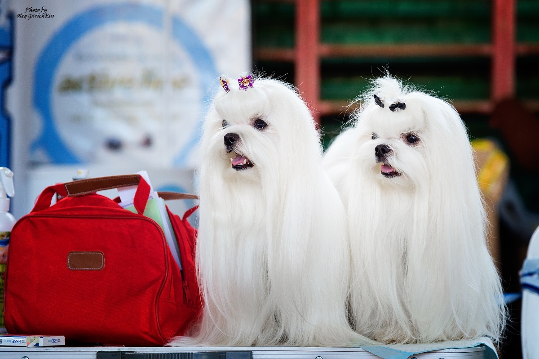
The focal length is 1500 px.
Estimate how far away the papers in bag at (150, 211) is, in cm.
213.2
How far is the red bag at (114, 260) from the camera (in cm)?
203.3
